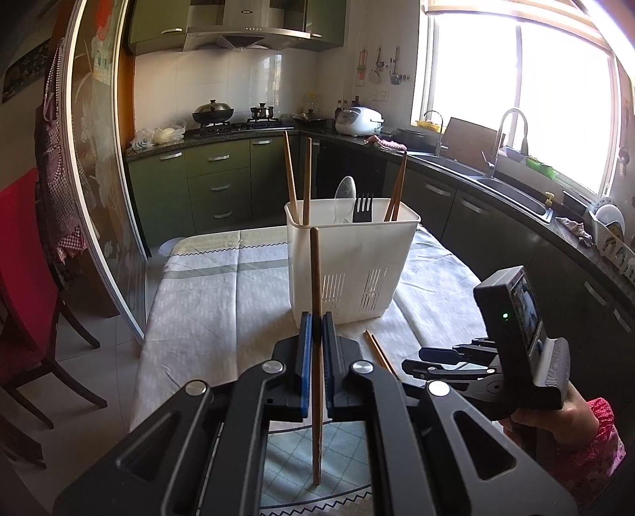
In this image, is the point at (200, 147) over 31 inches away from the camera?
Yep.

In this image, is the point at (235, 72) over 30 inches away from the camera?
Yep.

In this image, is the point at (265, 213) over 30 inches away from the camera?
Yep.

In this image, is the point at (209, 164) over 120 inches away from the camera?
Nope.

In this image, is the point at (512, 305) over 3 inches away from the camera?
Yep.

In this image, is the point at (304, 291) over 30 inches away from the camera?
Nope.

